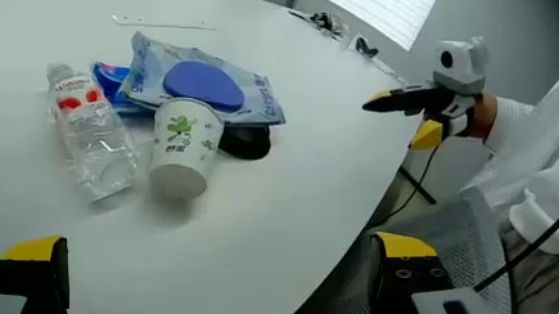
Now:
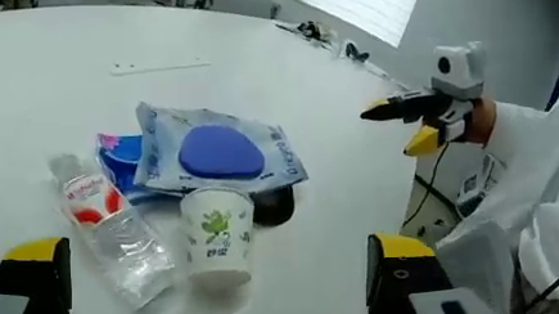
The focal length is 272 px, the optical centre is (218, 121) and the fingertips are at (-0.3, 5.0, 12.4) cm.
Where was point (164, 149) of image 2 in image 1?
[150, 71]
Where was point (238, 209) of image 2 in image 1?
[205, 120]
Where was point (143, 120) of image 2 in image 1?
[136, 46]
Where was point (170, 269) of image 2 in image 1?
[132, 167]
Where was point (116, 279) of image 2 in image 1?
[81, 171]
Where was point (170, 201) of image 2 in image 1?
[148, 117]
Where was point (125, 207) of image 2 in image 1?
[103, 101]
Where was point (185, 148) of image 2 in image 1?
[171, 75]
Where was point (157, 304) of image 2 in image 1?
[114, 199]
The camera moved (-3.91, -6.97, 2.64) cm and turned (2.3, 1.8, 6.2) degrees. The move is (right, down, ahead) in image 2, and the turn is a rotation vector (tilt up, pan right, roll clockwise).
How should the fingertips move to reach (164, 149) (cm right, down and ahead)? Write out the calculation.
Match in image 1: (150, 71)
Lens distortion: small
Without the rotation = (150, 71) rotated by (-2.3, -1.8, -6.2) degrees = (137, 90)
Disparity in y = 90 − 149 = -59 px
Pixels from centre = 90 − 121 = -31 px
Depth = (focal length × move down − pixels from centre × move ahead) ÷ disparity = (272 × (-6.97) − (-31) × 2.64) ÷ (-59) = (-1895.84 − (-81.84)) ÷ (-59) = -1814 ÷ (-59) = 30.7 cm
Right of the camera ≈ -6.3 cm
Down from the camera ≈ 3.3 cm
From the fingertips = (right, down, depth) − fingertips = (-6.3, 3.3, 30.7) − (-0.3, 5.0, 12.4) = (-6.0, -1.7, 18.3) cm
Between the fingers? no
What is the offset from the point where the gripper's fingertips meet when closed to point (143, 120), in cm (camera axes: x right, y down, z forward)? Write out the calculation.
Match in image 1: (136, 46)
Lens distortion: too large to triangulate
Depth by eye ≈ 30.0 cm
Right of the camera ≈ -8.6 cm
Down from the camera ≈ -0.1 cm
From the fingertips = (right, down, depth) − fingertips = (-8.6, -0.1, 30.0) − (-0.3, 5.0, 12.4) = (-8.3, -5.1, 17.6) cm
Between the fingers? no
